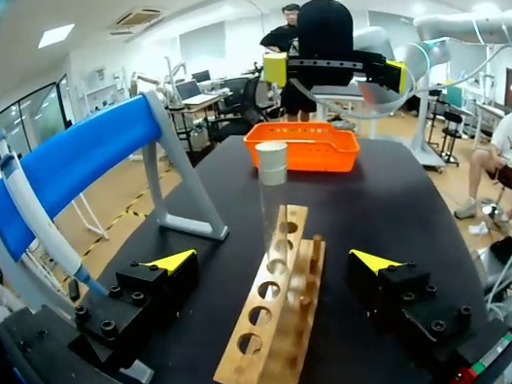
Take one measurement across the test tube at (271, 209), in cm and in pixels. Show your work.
Actual size ≈ 1.8 cm
Opposite edges: (261, 209), (287, 209)
Size in pixels = 287 - 261 = 26 px
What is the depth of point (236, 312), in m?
0.235
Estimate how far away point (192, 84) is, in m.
2.139
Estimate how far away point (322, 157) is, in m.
0.497
